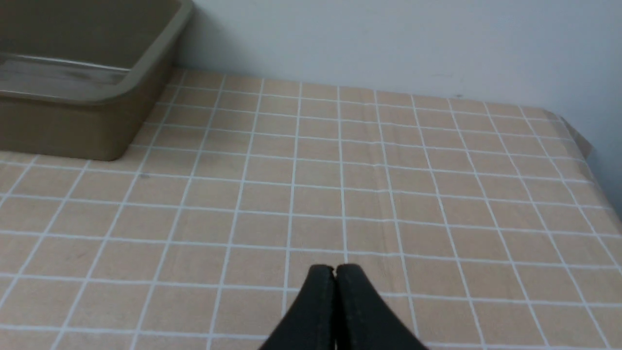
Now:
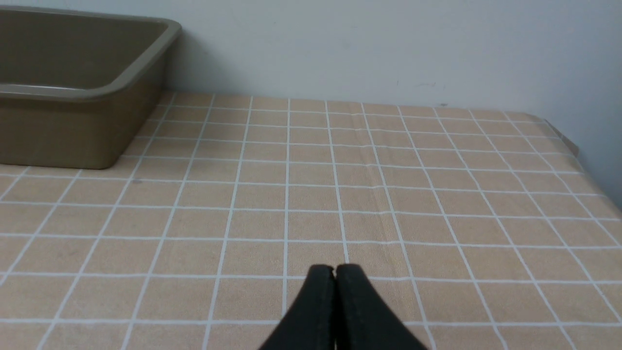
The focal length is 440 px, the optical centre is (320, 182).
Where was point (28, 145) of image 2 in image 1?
[37, 137]
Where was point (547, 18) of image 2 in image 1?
[574, 13]
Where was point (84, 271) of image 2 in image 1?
[92, 275]
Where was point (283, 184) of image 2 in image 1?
[288, 185]
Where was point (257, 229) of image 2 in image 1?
[261, 235]
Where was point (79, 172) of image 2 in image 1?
[88, 163]
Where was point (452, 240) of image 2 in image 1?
[451, 254]
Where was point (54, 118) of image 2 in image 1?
[61, 115]
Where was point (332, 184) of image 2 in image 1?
[338, 186]
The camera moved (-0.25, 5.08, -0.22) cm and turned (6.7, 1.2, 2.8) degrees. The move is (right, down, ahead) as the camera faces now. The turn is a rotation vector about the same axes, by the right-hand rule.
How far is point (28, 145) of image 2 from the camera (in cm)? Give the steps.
Match in image 1: (37, 137)
Lens distortion: small
Without the rotation = (37, 137) rotated by (-6.7, -1.2, -2.8) degrees = (24, 203)
Shift in y = 203 - 145 = 58 px
Pixels from centre = 203 - 182 = 21 px
Depth = (focal length * move down - pixels from centre * move ahead) / shift = (440 * 5.08 - 21 * (-0.22)) / 58 = (2235.2 - (-4.62)) / 58 = 2239.82 / 58 = 38.6 cm
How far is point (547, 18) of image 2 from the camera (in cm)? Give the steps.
Match in image 1: (574, 13)
Lens distortion: small
Without the rotation = (574, 13) rotated by (-6.7, -1.2, -2.8) degrees = (546, 60)
Shift in y = 60 - 18 = 42 px
Pixels from centre = 60 - 182 = -122 px
Depth = (focal length * move down - pixels from centre * move ahead) / shift = (440 * 5.08 - (-122) * (-0.22)) / 42 = (2235.2 - 26.84) / 42 = 2208.36 / 42 = 52.6 cm
